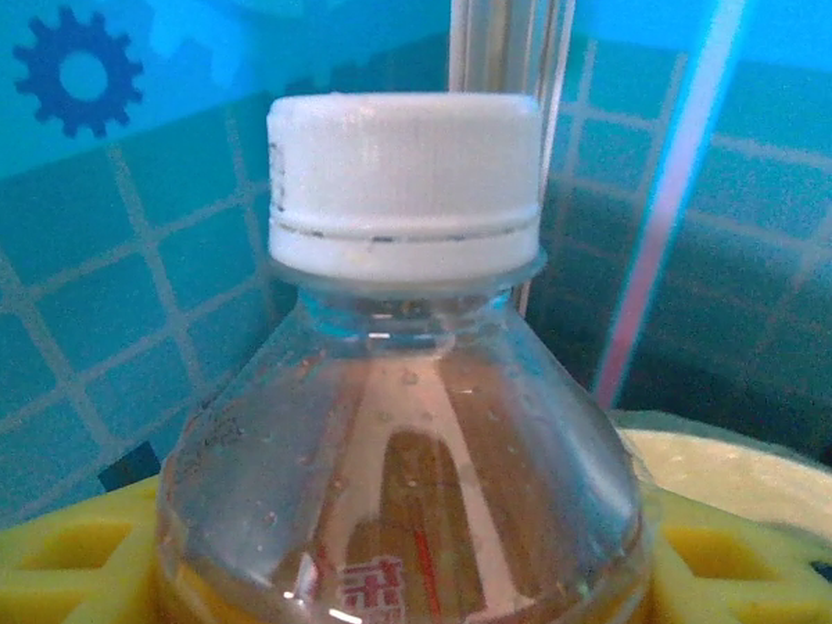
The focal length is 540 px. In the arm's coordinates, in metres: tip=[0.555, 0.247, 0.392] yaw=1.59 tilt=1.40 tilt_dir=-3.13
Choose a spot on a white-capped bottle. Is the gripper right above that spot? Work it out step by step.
White-capped bottle: at (401, 426)
Where the gripper would land: (395, 498)
Error right in the picture ~ 0.001 m
Error up in the picture ~ -0.011 m (measured in the arm's xy plane; from this camera angle, the point appears above the landing spot)
Picture right, in the arm's axes = (cos(yaw), sin(yaw)) = (cos(1.59), sin(1.59)) = (-0.019, 1.000)
Picture up, in the arm's axes = (-sin(yaw), cos(yaw)) = (-1.000, -0.019)
Move = error right * picture right + error up * picture up = 0.001 * (-0.019, 1.000) + (-0.011) * (-1.000, -0.019) = (0.011, 0.001) m
Goal = tip + move = (0.555, 0.247) + (0.011, 0.001) = (0.566, 0.248) m
Length of the move = sqrt(0.011**2 + 0.001**2) = 0.011 m
Lined up (within 0.02 m)? 0.011 < 0.02, so yes
